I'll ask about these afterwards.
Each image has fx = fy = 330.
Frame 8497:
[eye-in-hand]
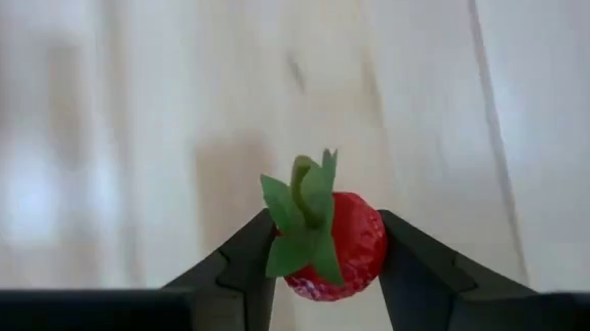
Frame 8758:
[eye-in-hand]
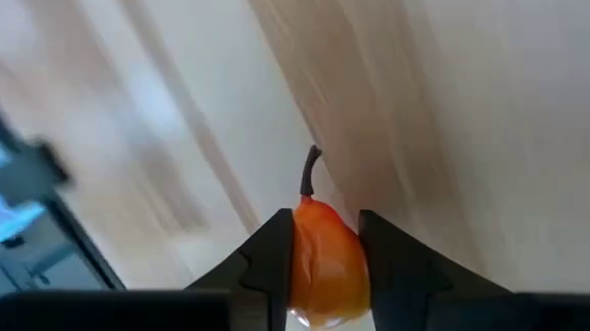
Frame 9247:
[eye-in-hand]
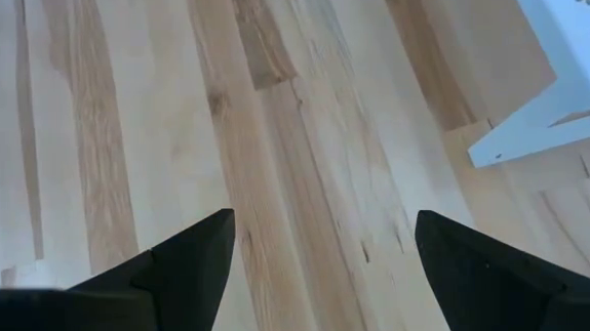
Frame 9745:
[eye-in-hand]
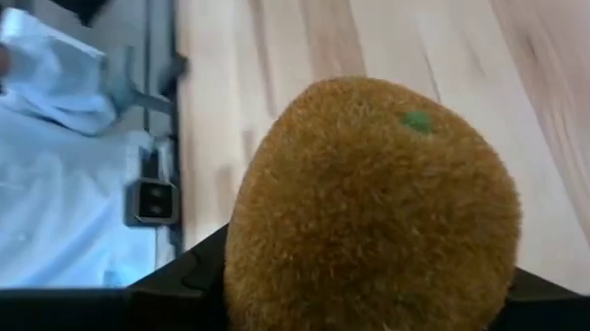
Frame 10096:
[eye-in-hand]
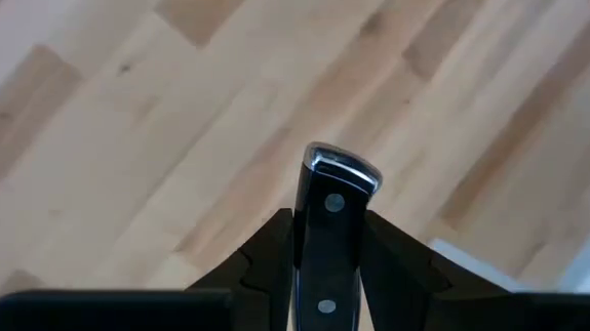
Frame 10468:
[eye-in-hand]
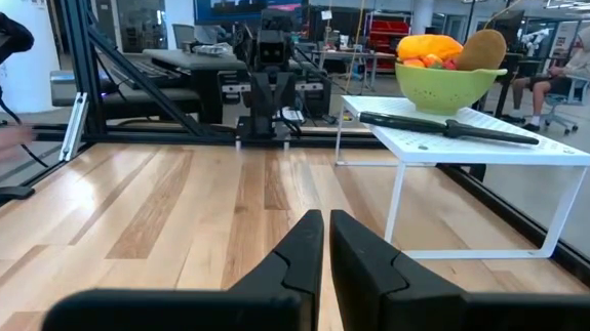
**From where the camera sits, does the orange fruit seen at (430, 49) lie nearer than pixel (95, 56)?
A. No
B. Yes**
B

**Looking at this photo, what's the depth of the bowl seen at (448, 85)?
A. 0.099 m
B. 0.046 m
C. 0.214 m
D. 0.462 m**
D

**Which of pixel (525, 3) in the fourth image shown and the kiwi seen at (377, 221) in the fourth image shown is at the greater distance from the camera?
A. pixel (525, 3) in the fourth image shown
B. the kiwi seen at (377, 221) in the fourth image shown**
A

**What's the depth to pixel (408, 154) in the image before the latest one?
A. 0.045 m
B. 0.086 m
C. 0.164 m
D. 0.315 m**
D

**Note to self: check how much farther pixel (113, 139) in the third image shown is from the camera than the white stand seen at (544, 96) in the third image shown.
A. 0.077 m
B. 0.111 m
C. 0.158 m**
C

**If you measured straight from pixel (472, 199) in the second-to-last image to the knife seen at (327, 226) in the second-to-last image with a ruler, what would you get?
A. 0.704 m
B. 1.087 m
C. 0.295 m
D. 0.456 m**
C

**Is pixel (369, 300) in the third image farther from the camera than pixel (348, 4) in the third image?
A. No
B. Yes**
A

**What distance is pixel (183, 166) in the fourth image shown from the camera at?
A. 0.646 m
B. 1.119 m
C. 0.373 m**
C

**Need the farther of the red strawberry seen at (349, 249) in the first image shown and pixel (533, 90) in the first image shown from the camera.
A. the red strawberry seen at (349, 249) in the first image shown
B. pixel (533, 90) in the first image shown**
B

